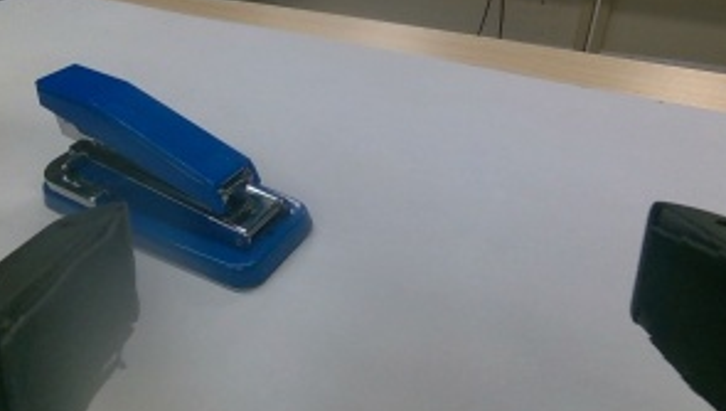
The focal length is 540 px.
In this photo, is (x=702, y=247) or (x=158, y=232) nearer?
(x=702, y=247)

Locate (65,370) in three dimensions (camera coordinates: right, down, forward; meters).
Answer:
(-0.039, 0.022, 0.069)

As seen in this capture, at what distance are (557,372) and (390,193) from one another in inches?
4.29

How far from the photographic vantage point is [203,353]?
0.611 feet

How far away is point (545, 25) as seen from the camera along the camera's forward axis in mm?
1376

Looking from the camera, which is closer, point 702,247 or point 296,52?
point 702,247

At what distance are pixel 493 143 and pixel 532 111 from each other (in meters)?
0.04

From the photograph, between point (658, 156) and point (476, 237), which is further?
point (658, 156)

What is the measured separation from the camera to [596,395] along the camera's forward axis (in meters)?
0.17

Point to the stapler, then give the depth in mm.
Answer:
(171,180), 214 mm

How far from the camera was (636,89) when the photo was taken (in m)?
0.37

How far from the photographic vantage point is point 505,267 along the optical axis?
21.5 centimetres

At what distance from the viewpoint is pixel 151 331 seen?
0.636ft

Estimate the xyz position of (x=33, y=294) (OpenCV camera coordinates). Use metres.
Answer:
(-0.040, 0.011, 0.063)

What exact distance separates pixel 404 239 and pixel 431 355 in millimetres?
58

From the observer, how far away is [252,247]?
0.21m

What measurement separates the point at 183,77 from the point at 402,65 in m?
0.15

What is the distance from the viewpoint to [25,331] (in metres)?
0.06
